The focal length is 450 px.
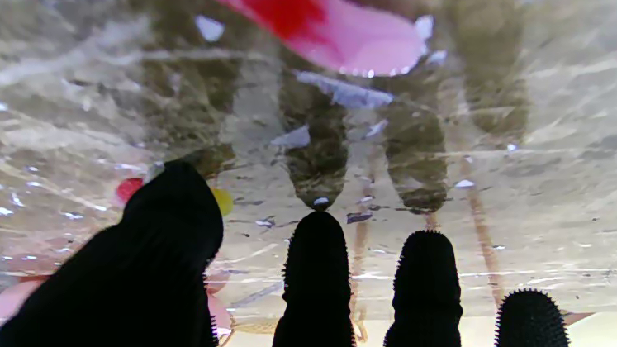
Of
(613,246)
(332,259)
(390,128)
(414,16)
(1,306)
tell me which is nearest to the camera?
(414,16)

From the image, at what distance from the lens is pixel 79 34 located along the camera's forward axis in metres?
0.070

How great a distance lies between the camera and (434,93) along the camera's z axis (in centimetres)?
8.7

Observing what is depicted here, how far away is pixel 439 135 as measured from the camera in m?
0.101

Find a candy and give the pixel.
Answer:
[130,188]

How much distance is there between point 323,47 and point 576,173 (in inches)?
3.32

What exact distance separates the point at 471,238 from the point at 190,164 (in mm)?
115

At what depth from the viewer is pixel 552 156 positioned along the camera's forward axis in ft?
0.365

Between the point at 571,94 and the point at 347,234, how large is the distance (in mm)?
96

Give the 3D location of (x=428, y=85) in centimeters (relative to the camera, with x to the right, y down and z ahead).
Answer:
(2.1, -1.5, 8.4)

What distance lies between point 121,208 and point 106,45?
3.12 inches

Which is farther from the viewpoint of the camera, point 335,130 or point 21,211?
point 21,211

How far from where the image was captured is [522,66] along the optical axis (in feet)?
0.263

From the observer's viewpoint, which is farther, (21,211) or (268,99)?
(21,211)

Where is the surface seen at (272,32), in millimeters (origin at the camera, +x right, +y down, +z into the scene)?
(-6, -21, 70)

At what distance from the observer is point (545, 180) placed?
4.92 inches

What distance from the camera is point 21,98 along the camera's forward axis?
85 mm

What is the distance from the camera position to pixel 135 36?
2.79 inches
